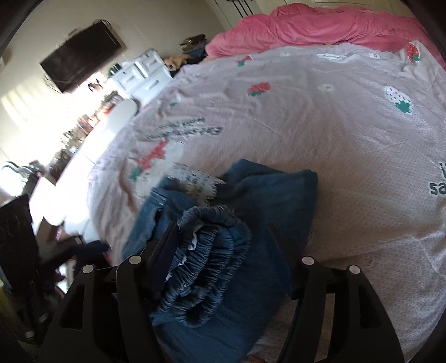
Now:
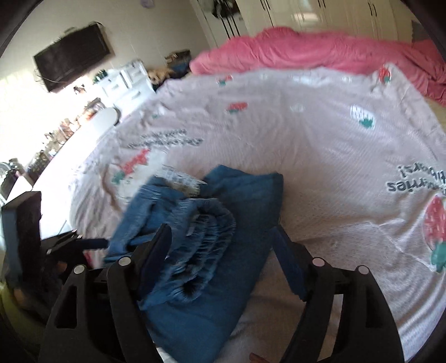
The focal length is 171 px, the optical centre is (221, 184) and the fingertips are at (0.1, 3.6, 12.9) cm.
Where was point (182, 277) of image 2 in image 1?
[187, 302]
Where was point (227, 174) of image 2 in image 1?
[250, 171]
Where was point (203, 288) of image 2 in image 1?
[212, 312]
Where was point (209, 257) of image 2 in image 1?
[220, 276]
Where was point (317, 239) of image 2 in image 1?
[354, 256]
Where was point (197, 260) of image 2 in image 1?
[208, 279]
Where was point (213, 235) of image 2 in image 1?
[229, 248]
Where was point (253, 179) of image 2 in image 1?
[280, 178]
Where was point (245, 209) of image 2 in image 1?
[270, 216]
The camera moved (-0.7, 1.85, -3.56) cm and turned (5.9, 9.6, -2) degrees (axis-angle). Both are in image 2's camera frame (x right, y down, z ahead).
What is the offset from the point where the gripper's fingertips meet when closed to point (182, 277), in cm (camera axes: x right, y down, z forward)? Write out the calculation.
Match in image 1: (187, 302)
Lens distortion: too large to triangulate
Estimated depth ~ 12.6 cm
Right of the camera ~ -3.2 cm
Down from the camera ~ 7.9 cm
Offset = (right, down, depth) - fingertips = (-3.2, 7.9, 12.6) - (0.1, 3.6, 12.9) = (-3.3, 4.3, -0.3) cm
Between the fingers? no
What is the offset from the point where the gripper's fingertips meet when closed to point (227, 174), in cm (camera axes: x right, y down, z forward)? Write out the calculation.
Match in image 1: (250, 171)
Lens distortion: small
Without the rotation = (250, 171) rotated by (-5.9, -9.6, 2) degrees = (221, 189)
Disparity in y = 189 - 174 = 15 px
Pixels from centre = 189 - 184 = 5 px
Depth = (focal length * move down - pixels from centre * move ahead) / disparity = (171 * 1.85 - 5 * (-3.56)) / 15 = (316.35 - (-17.8)) / 15 = 334.15 / 15 = 22.3 cm
Right of the camera = (x - centre x) * depth / focal length = (227 - 221) * 22.3 / 171 = 0.8 cm
Down from the camera = (y - centre y) * depth / focal length = (174 - 184) * 22.3 / 171 = -1.3 cm
Offset = (right, down, depth) - fingertips = (0.8, -1.3, 22.3) - (0.1, 3.6, 12.9) = (0.7, -4.9, 9.4) cm
Between the fingers? no
